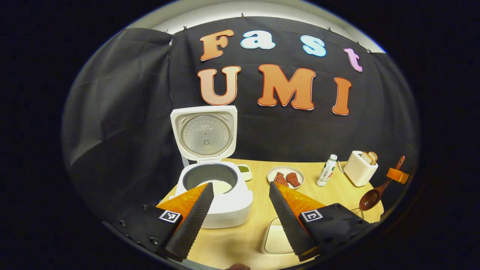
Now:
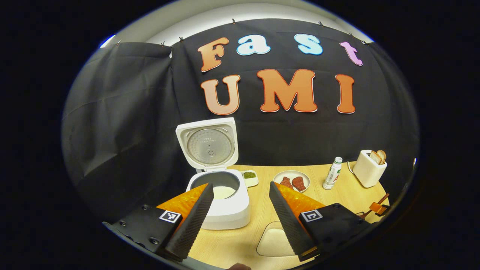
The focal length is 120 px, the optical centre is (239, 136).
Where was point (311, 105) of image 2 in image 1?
[308, 104]
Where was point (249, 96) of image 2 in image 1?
[247, 89]
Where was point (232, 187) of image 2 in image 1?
[227, 182]
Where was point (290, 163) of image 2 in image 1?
[282, 159]
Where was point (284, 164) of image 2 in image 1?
[276, 160]
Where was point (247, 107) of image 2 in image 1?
[244, 99]
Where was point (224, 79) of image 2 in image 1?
[223, 69]
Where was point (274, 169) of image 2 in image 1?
[267, 164]
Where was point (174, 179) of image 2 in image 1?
[161, 170]
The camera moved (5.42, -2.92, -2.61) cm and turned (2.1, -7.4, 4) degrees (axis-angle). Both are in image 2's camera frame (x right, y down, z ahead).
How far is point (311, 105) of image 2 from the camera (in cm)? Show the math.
In image 1: (308, 104)
Lens distortion: too large to triangulate
Depth by eye ≈ 57.7 cm
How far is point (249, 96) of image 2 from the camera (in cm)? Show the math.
In image 1: (247, 89)
Lens distortion: too large to triangulate
Depth by eye ≈ 72.0 cm
